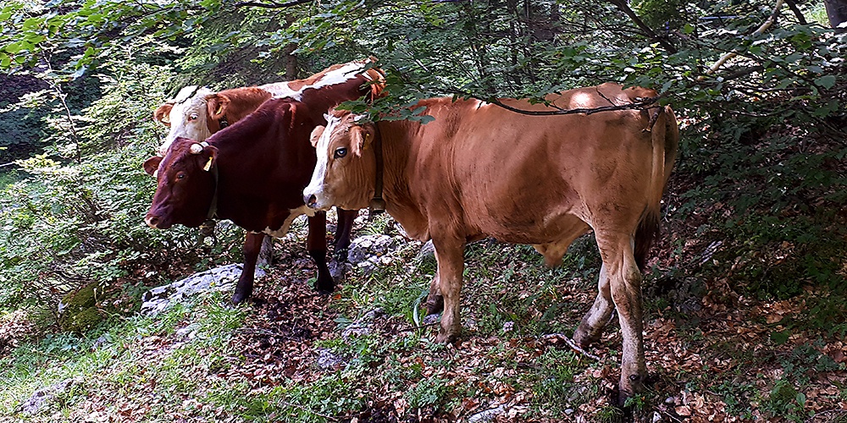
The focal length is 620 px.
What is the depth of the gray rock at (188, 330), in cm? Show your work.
Endpoints: (177, 336), (200, 325)
True span ≈ 29.3 cm
Span in pixels = √((200 − 177)² + (336 − 325)²) = 25 px
Distance = focal length × true span ÷ span in pixels = 620 × 29.3 ÷ 25 = 726.6 cm
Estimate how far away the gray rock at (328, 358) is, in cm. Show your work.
Endpoints: (316, 360), (344, 360)
True span ≈ 25.5 cm
Span in pixels = 344 − 316 = 28 px
Distance = focal length × true span ÷ span in pixels = 620 × 25.5 ÷ 28 = 564.6 cm
